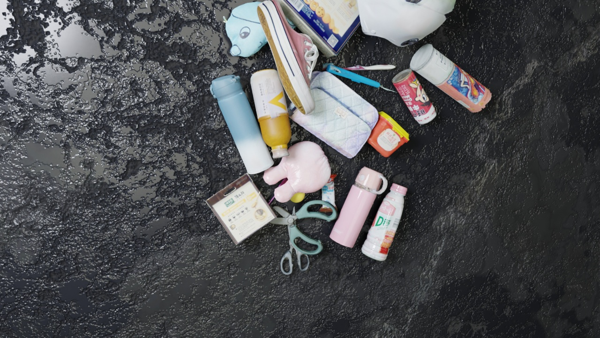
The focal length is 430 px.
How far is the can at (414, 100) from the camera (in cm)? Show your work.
Edge pixels: (400, 71), (430, 121)
Actual span across the view ≈ 14.2 cm
Apparent span = √((430 − 400)² + (121 − 71)²) = 58 px
Distance = focal length × actual span / apparent span = 430 × 14.2 / 58 = 105.3 cm
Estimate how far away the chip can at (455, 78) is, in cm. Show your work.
Edge pixels: (415, 52), (486, 106)
Actual span across the view ≈ 21.9 cm
Apparent span = √((486 − 415)² + (106 − 52)²) = 89 px
Distance = focal length × actual span / apparent span = 430 × 21.9 / 89 = 105.8 cm
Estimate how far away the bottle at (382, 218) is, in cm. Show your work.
Edge pixels: (399, 184), (372, 258)
Actual span across the view ≈ 20.1 cm
Apparent span = √((399 − 372)² + (258 − 184)²) = 79 px
Distance = focal length × actual span / apparent span = 430 × 20.1 / 79 = 109.4 cm
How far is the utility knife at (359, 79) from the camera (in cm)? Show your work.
Edge pixels: (324, 63), (395, 92)
Actual span across the view ≈ 18.0 cm
Apparent span = √((395 − 324)² + (92 − 63)²) = 77 px
Distance = focal length × actual span / apparent span = 430 × 18.0 / 77 = 100.5 cm
